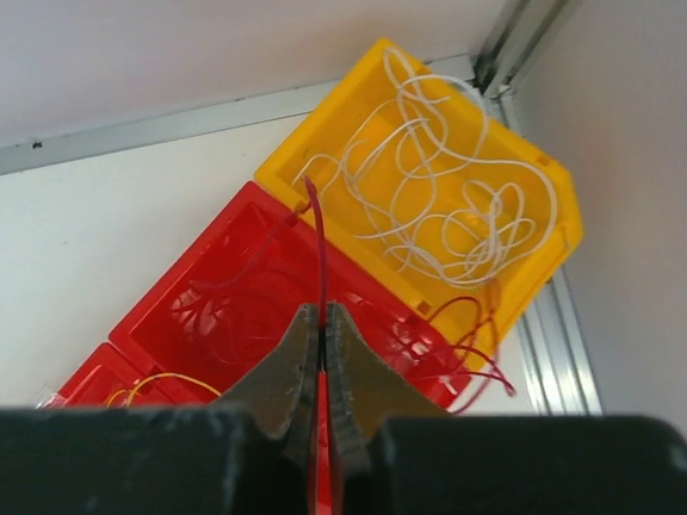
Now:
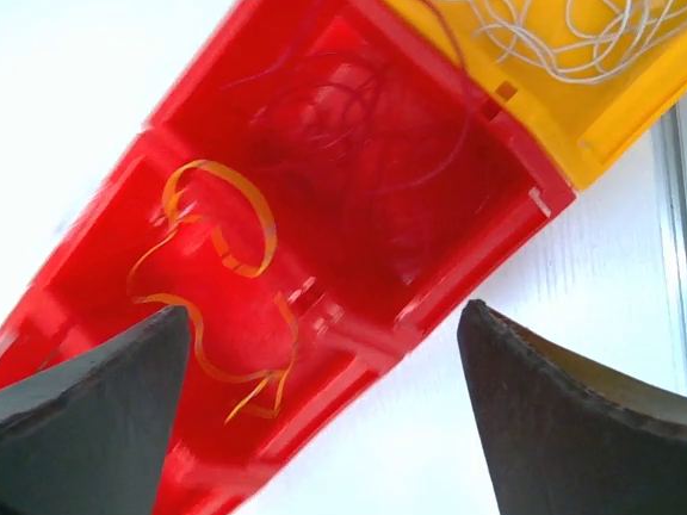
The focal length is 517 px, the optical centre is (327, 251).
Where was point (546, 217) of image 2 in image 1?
[454, 395]
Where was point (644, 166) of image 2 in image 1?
[510, 347]
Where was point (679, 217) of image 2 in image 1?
[538, 383]
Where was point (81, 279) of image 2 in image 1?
hidden
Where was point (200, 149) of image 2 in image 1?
[160, 355]
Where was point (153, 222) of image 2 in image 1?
hidden
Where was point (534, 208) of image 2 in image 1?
[445, 389]
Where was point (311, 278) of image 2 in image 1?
hidden
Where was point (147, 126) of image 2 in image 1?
[111, 337]
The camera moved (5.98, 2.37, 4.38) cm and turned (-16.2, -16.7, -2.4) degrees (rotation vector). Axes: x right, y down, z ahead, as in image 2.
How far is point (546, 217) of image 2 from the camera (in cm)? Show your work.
In image 1: (454, 395)
Lens distortion: small
With the camera's turn undone = (454, 395) rotated by (16.2, 16.7, 2.4) degrees = (619, 261)
Shift in x = 619 - 546 = 73 px
Pixels from centre = 619 - 327 = 292 px
Depth = (focal length × move right - pixels from centre × move ahead) / shift = (517 × 5.98 - 292 × 4.38) / 73 = (3091.66 - 1278.96) / 73 = 1812.7 / 73 = 24.8 cm
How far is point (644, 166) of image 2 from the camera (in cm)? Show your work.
In image 1: (510, 347)
Lens distortion: small
With the camera's turn undone = (510, 347) rotated by (16.2, 16.7, 2.4) degrees = (699, 214)
Shift in x = 699 - 644 = 55 px
Pixels from centre = 699 - 327 = 372 px
Depth = (focal length × move right - pixels from centre × move ahead) / shift = (517 × 5.98 - 372 × 4.38) / 55 = (3091.66 - 1629.36) / 55 = 1462.3 / 55 = 26.6 cm
